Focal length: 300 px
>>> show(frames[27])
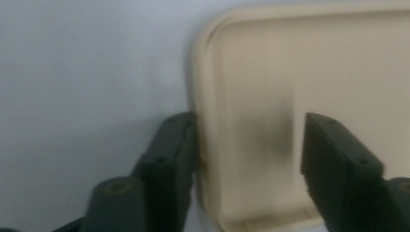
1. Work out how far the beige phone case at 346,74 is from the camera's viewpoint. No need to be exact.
12 cm.
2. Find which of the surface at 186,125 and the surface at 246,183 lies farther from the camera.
The surface at 246,183.
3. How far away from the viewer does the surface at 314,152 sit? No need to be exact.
9 cm.
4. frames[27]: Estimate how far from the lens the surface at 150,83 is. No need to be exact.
10 cm.
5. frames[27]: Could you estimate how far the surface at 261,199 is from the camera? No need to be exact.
12 cm.
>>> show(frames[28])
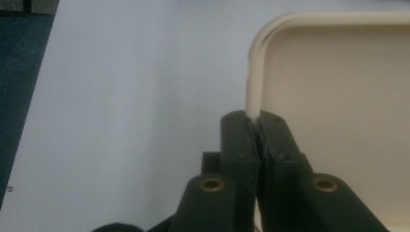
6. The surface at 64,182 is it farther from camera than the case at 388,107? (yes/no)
Yes.
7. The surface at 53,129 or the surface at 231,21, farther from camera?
The surface at 231,21.
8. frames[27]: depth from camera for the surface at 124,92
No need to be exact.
10 cm.
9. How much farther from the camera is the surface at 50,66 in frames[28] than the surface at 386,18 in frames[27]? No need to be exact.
9 cm.
